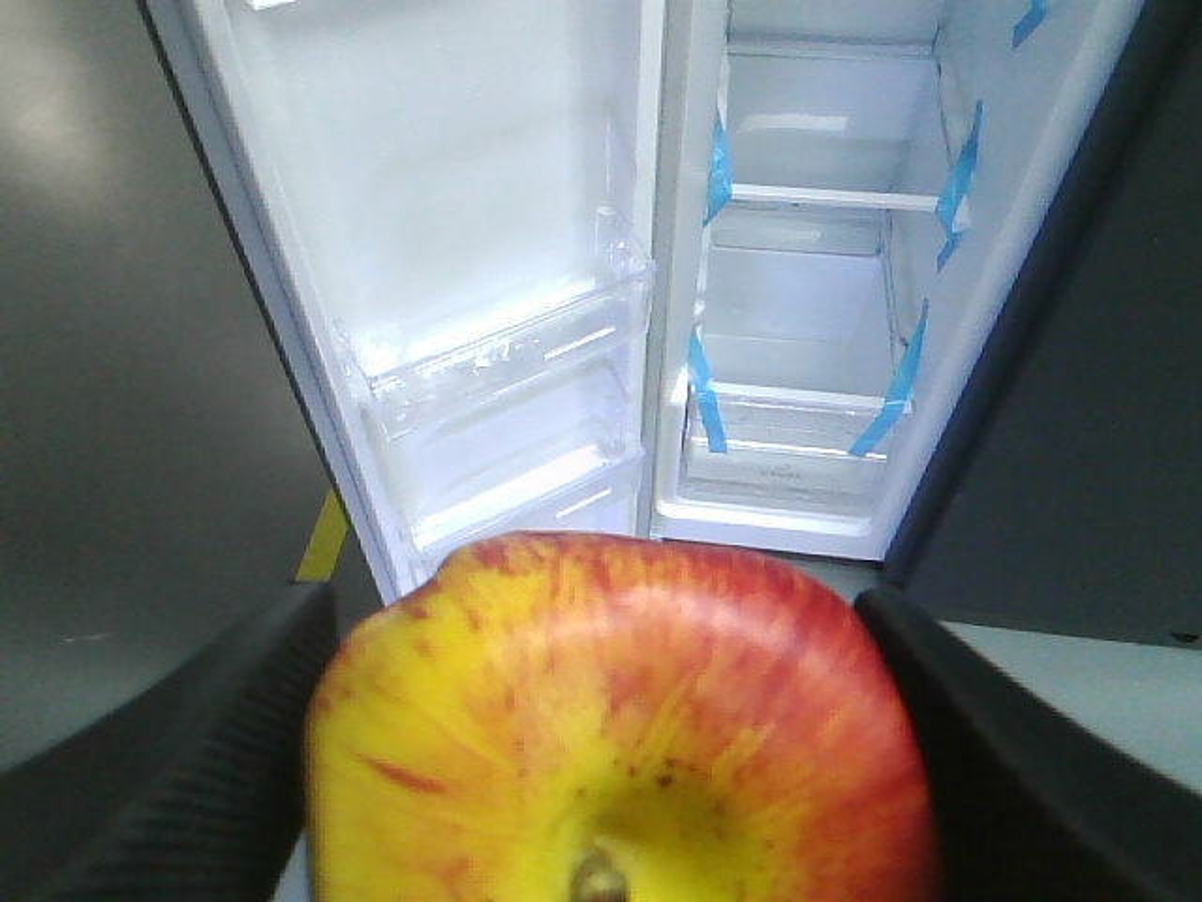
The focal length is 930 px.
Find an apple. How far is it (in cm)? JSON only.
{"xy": [622, 715], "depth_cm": 9.1}
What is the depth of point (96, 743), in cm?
8.0
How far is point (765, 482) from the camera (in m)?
1.19
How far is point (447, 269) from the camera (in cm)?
69.3
